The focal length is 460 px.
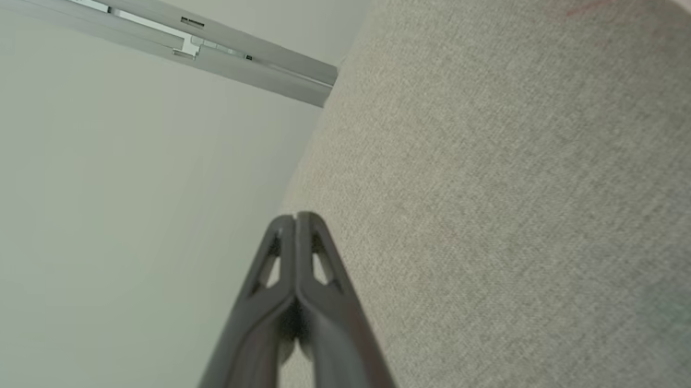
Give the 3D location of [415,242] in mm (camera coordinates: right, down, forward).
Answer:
(33, 24, 232)

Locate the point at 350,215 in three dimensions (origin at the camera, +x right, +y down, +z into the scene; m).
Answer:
(0.002, 0.014, 0.296)

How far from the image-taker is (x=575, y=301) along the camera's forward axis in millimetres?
159

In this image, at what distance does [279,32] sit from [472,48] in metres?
0.468

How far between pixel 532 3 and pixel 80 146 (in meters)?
0.616

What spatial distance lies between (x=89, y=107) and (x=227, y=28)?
0.735 feet

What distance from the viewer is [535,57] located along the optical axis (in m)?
0.198

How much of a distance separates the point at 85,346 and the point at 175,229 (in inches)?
11.91

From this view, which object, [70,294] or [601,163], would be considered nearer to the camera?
[601,163]

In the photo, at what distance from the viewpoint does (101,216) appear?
67.0cm

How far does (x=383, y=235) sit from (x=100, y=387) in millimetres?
846

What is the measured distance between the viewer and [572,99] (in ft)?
0.584

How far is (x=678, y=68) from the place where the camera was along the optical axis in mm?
149

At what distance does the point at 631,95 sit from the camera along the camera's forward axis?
16.0 centimetres

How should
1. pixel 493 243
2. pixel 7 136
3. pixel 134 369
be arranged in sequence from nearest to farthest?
pixel 493 243 → pixel 7 136 → pixel 134 369

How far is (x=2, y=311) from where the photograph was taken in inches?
27.16

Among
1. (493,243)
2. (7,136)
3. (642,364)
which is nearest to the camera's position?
(642,364)

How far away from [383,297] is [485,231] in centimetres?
7.1

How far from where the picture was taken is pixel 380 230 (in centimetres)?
26.0

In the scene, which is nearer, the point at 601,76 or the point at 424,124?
the point at 601,76

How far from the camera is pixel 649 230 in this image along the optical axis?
14.5cm

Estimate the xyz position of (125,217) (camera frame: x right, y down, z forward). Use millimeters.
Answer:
(-351, 37, 683)

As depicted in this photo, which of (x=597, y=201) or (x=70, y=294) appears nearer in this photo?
(x=597, y=201)
